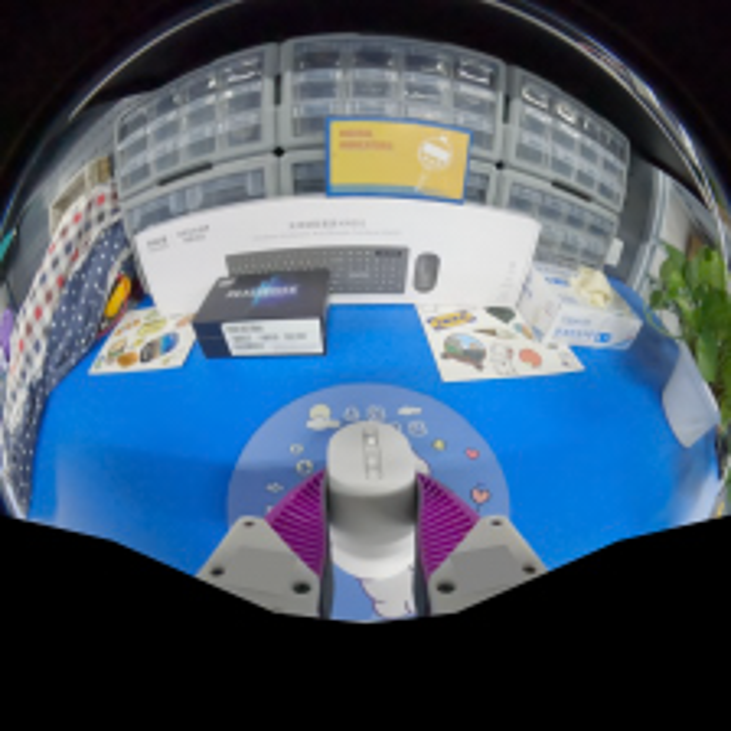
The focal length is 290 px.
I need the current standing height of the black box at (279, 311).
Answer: 5 cm
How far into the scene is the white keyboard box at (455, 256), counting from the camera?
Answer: 31 cm
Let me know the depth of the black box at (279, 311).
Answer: 26 cm
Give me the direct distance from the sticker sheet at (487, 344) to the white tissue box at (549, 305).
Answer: 10 cm
